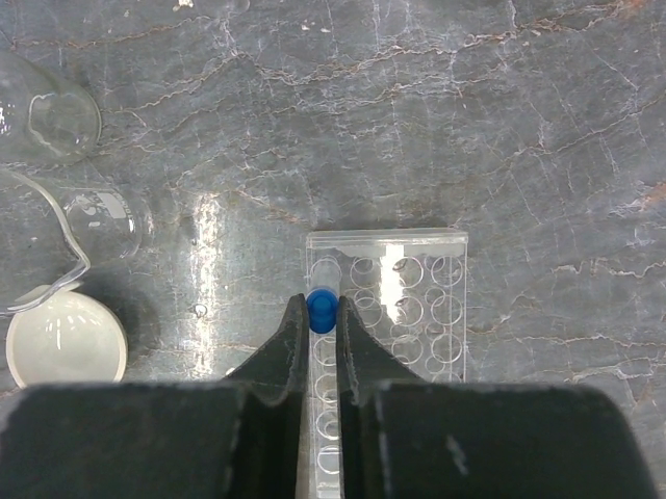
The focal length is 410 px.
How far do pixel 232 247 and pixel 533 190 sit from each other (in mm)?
166

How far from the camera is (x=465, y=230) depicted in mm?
220

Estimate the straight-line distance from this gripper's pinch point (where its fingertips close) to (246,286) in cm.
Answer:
9.0

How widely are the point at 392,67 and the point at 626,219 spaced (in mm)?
150

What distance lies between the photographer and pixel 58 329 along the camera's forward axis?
0.22 metres

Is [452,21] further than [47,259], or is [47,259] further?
[47,259]

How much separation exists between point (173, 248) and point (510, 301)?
0.19 m

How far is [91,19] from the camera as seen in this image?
21.3cm

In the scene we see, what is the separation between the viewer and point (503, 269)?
0.22 m

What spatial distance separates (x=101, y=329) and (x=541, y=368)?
243 mm

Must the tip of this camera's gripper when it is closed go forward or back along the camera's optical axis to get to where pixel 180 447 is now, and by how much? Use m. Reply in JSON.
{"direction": "back", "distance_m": 0.112}

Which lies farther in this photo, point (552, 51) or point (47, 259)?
point (47, 259)

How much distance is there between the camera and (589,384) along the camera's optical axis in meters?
0.23

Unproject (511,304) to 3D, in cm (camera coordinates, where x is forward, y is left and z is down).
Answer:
(22.4, -10.0, 3.0)

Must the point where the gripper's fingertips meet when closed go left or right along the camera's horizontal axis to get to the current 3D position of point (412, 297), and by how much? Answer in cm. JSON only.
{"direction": "right", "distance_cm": 4.7}

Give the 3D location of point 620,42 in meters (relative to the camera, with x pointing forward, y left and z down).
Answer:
(0.207, -0.149, -0.107)

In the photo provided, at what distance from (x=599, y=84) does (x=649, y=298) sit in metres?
0.12

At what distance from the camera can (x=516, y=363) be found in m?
0.23

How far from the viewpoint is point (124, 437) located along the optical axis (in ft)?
0.10

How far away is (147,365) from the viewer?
0.769 feet

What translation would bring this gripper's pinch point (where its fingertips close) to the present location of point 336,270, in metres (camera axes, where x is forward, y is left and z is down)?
(0.075, -0.005, -0.010)

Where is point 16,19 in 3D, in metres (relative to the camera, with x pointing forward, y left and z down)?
(0.214, 0.167, -0.123)

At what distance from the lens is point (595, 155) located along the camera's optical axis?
0.21 metres

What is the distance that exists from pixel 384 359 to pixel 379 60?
173 millimetres
